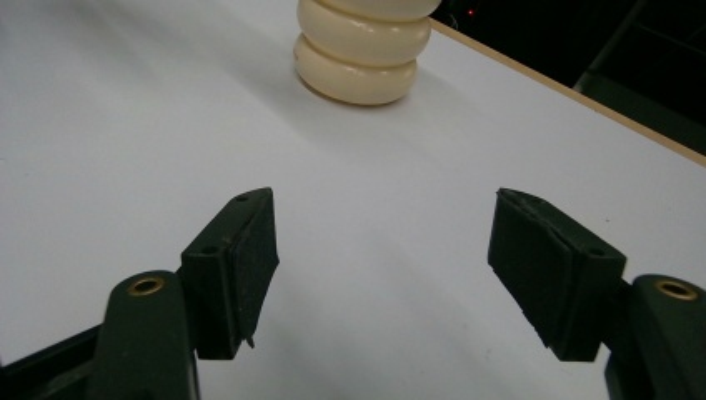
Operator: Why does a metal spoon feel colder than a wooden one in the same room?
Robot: Metal conducts heat away from your hand faster than wood does.
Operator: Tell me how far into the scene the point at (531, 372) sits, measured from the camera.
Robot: ~0.158 m
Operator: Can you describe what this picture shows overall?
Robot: Two dark gripper fingers reach over a white tabletop with nothing between them. Beyond them stands a glossy cream-coloured object made of rounded, stacked rings, cut off by the top of the picture. The area past the table's edge is dark.
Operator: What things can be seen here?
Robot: Gripper fingers, a cream ringed object, a white tabletop
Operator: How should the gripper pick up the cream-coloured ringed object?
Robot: Open the fingers around its sides and close them gently, since its surface looks smooth and could slip.
